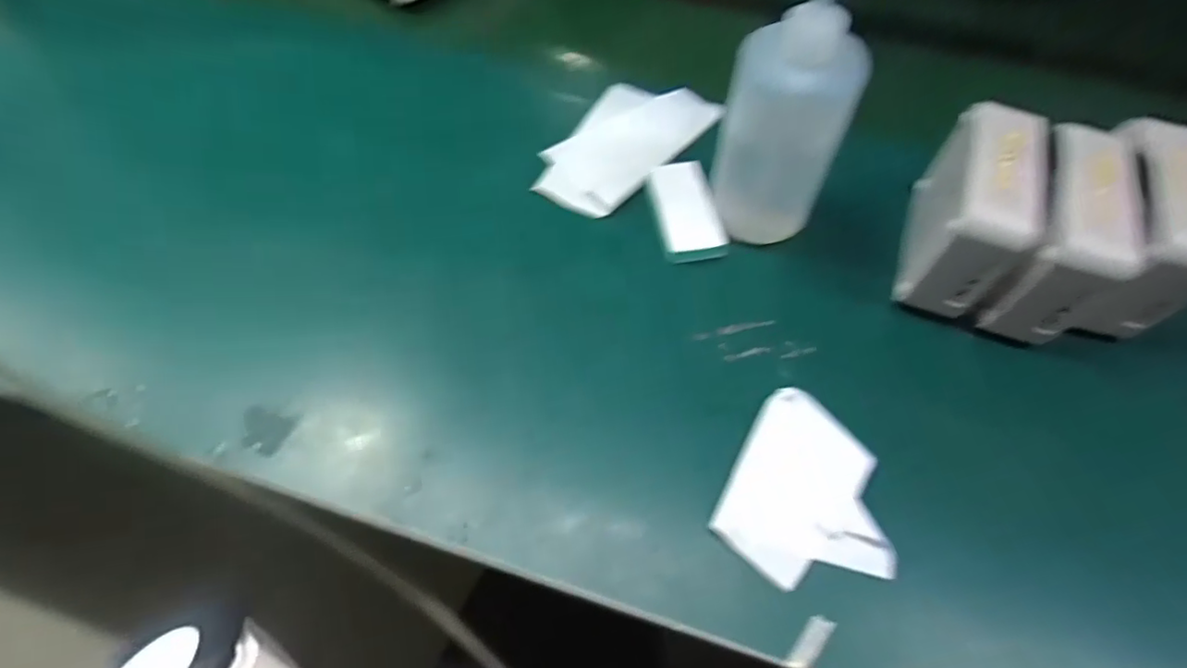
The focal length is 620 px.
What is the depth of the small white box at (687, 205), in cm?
49.9
